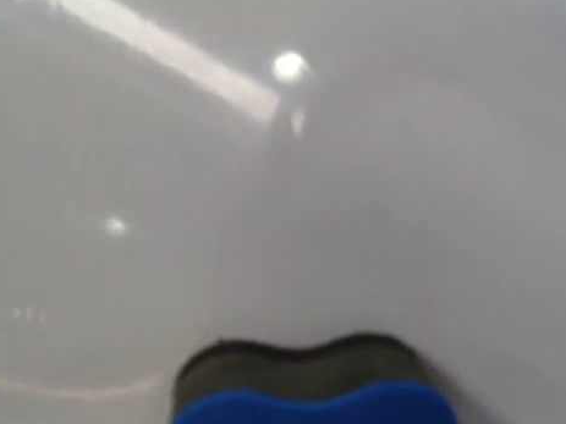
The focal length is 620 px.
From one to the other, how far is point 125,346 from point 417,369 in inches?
1.81

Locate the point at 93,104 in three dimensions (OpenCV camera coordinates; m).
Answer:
(-0.029, -0.016, 0.092)

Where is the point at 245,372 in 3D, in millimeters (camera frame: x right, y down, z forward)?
(-5, 22, 85)

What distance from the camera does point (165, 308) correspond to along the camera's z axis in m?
0.10

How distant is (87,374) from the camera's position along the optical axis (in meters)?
0.10

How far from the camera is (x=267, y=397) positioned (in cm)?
7.6

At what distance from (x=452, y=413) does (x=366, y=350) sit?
22 mm

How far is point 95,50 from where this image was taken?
9.2cm

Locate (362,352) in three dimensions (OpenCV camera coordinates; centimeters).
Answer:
(1.3, 2.2, 9.7)

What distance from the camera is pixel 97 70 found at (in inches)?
3.63

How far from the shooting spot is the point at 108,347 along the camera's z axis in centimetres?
9.7

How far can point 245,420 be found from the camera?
0.248 ft

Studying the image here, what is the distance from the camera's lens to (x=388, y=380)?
8.5 centimetres

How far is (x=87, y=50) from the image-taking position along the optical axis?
0.301 feet

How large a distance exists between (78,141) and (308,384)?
0.163ft
